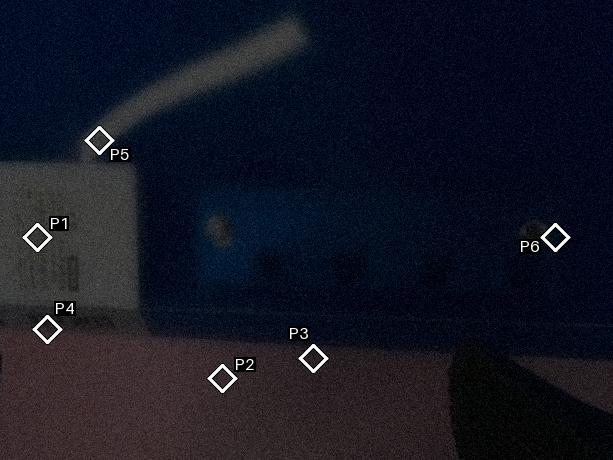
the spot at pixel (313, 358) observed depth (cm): 23.9
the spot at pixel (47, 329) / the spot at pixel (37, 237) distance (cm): 3.4
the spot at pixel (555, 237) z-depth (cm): 22.0
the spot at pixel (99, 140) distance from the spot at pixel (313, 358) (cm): 9.1
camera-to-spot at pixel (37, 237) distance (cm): 22.7
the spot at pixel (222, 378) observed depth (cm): 24.2
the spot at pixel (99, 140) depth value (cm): 22.7
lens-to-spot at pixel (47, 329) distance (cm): 24.4
